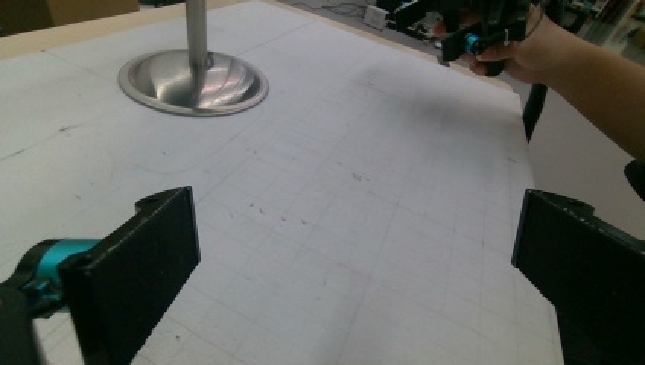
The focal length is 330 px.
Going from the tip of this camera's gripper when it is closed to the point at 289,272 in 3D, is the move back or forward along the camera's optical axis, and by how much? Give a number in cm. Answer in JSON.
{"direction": "forward", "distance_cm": 8.7}

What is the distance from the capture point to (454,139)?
1.236 feet

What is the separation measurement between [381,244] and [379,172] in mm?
83

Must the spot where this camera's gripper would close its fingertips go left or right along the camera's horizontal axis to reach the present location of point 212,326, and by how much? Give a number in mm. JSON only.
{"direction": "left", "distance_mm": 66}

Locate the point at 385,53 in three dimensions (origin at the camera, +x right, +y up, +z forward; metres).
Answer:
(0.105, 0.215, 0.551)

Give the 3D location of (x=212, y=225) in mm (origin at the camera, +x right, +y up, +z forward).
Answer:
(-72, -28, 215)

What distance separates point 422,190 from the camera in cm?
29.1

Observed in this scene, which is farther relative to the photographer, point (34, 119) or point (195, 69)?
point (195, 69)

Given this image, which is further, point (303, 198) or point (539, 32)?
point (539, 32)

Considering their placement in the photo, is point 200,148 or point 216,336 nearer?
point 216,336

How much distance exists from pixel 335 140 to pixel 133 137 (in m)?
0.174

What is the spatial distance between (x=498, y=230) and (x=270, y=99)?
0.253m

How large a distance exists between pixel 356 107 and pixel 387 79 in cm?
11.2

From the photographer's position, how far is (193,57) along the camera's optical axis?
1.100 ft

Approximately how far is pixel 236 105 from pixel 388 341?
24.7cm

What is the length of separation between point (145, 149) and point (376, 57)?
1.296 feet

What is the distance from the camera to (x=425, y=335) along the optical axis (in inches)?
7.45

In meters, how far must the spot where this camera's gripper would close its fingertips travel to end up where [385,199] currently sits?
0.163

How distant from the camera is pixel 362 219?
248mm

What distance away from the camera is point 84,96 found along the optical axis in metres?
0.290

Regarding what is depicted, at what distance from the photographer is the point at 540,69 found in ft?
1.237

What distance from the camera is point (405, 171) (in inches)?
12.12

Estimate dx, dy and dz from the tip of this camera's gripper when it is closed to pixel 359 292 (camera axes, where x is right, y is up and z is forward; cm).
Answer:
(1.3, -6.0, 8.7)

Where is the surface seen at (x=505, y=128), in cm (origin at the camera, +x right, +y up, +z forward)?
(24.2, 7.2, 43.4)

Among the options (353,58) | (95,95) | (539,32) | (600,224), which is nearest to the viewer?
(600,224)

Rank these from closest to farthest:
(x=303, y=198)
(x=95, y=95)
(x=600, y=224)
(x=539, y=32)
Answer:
(x=600, y=224) → (x=303, y=198) → (x=95, y=95) → (x=539, y=32)

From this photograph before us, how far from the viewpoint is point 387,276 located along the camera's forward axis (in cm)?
21.5
